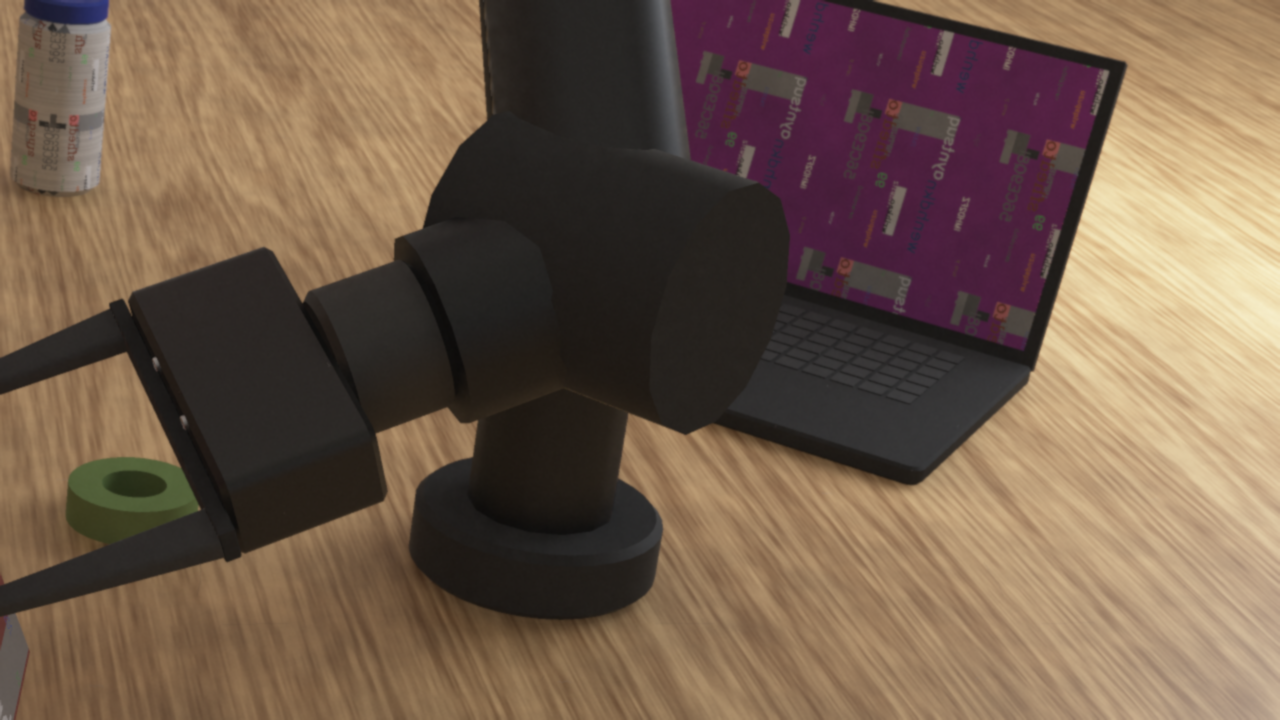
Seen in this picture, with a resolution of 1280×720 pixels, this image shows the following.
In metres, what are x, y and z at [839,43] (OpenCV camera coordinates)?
(0.137, -0.217, 1.650)

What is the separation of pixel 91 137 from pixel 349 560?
1.840 feet

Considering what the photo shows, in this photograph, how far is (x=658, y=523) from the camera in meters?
1.211

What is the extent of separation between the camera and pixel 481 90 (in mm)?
2083

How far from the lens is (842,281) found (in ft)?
5.364

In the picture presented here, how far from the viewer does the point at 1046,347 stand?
166.6 centimetres

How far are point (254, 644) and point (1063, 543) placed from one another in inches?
19.10

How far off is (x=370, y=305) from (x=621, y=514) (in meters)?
0.382

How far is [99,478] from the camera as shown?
3.924ft

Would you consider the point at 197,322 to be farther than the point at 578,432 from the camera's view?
No

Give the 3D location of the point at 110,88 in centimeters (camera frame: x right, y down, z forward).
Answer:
(-42.2, -21.7, 191.6)

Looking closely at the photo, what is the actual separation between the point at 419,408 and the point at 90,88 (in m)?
0.839

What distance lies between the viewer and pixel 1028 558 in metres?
1.324

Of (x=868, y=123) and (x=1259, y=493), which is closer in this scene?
(x=1259, y=493)

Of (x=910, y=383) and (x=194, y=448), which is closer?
(x=194, y=448)

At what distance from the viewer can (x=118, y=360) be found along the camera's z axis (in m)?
1.392

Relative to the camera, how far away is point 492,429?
3.845 ft
